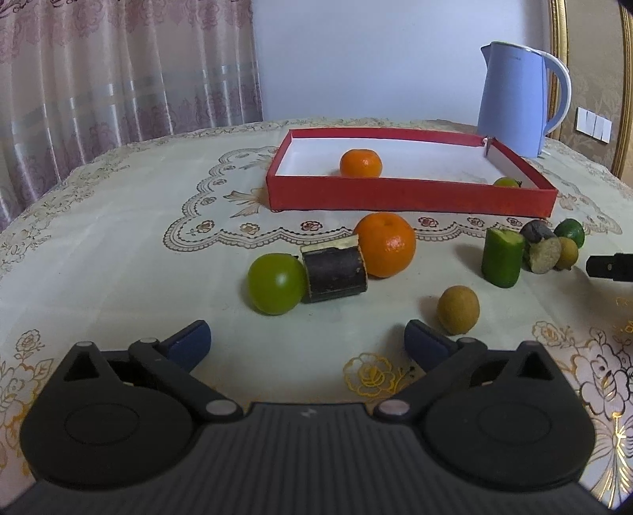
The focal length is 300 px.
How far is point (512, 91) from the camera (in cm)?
39.3
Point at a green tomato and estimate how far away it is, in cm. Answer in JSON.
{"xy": [277, 281], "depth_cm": 15.2}
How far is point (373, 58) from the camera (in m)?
0.95
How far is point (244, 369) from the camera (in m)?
0.14
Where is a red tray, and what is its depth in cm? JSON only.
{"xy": [431, 170], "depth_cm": 33.5}
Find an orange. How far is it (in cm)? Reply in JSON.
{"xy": [385, 237], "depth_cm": 17.3}
